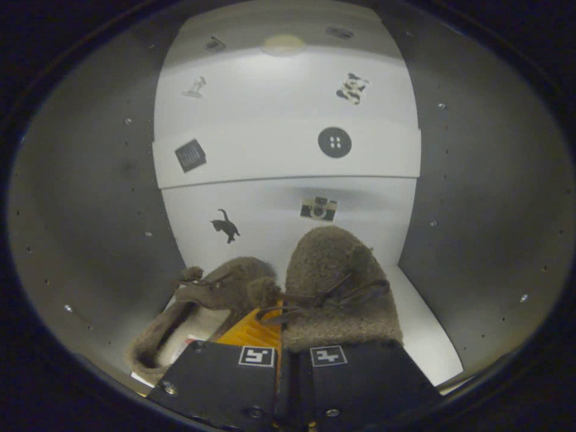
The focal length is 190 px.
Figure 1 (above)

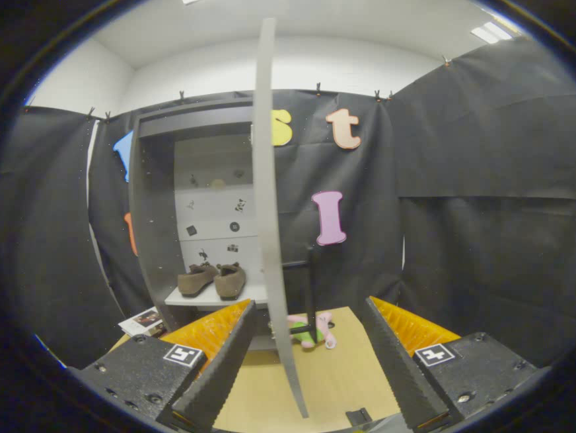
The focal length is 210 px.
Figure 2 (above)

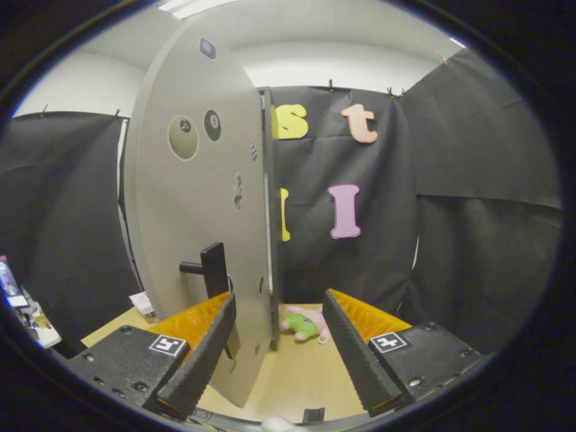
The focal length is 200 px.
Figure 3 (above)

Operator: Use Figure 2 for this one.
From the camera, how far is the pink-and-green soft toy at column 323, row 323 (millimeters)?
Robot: 840mm
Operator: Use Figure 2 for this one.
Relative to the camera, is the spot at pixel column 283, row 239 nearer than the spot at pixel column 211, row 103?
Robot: no
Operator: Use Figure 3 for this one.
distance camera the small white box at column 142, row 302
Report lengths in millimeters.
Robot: 609mm
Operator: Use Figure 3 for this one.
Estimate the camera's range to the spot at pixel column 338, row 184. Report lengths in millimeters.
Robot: 957mm
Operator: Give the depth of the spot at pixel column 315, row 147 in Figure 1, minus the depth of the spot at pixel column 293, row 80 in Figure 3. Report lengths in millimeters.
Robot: -733mm
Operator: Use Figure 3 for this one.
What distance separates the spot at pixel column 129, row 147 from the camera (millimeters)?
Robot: 101mm
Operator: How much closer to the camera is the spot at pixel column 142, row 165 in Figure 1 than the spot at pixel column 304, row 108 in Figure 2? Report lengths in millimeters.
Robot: 879mm
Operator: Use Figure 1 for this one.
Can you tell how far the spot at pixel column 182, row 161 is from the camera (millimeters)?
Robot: 210mm
